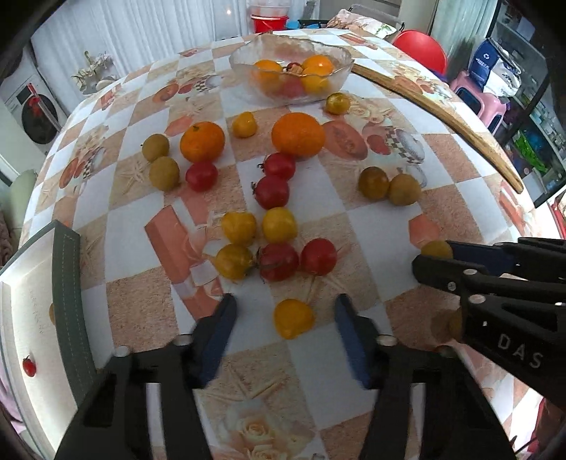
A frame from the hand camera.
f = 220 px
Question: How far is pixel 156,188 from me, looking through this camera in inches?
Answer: around 5.7 inches

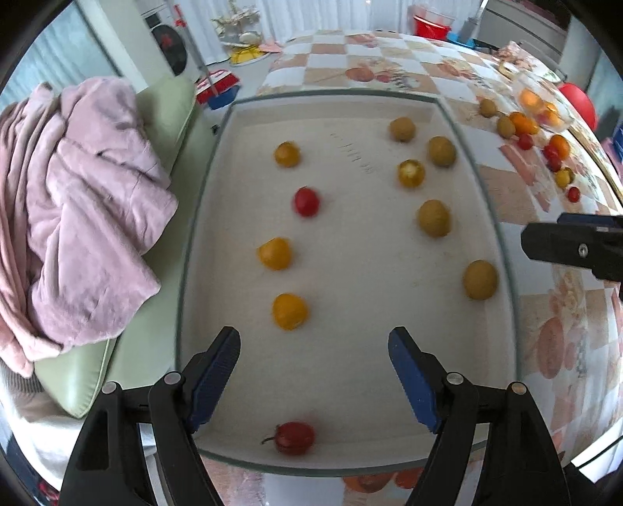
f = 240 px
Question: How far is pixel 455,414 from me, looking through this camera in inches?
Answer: around 2.0 inches

